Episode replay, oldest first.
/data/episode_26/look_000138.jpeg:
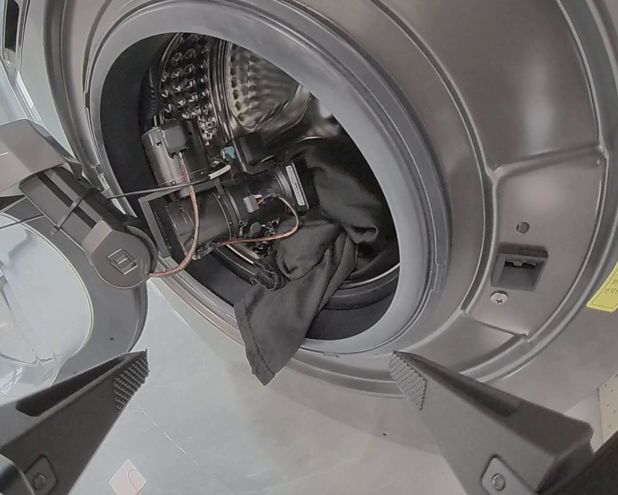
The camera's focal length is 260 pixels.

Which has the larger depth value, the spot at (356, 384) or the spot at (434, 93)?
The spot at (356, 384).
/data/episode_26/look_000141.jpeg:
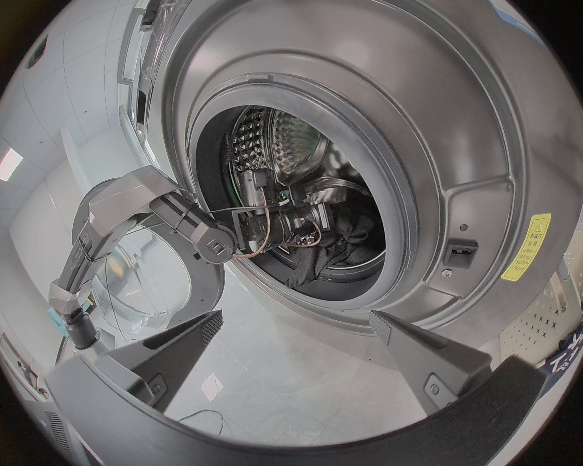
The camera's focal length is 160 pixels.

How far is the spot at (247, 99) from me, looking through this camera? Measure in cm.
8.8 centimeters.
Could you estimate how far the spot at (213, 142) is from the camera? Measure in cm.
18.3 centimeters.
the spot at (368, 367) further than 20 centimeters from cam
Yes.
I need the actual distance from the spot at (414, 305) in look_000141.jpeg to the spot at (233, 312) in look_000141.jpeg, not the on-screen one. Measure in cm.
72.5 centimeters.
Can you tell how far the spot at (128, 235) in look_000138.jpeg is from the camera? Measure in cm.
17.3 centimeters.
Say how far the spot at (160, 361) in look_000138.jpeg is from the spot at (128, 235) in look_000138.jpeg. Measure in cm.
61.7 centimeters.
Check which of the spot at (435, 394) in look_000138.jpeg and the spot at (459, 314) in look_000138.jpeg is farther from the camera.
The spot at (459, 314) in look_000138.jpeg.
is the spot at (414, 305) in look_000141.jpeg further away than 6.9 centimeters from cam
Yes.
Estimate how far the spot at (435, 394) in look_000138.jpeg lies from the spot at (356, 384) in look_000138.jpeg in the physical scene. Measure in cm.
21.9 centimeters.
